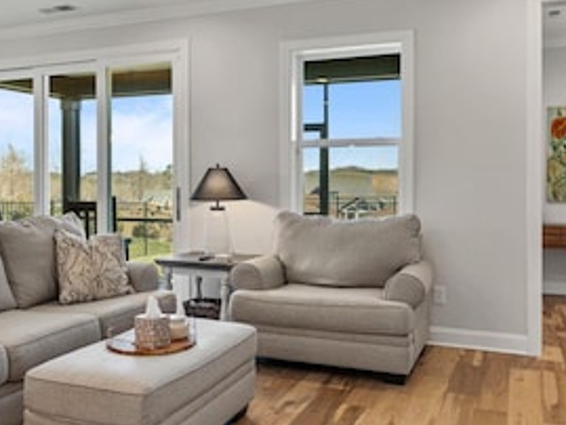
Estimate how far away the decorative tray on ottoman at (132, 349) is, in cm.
262.8
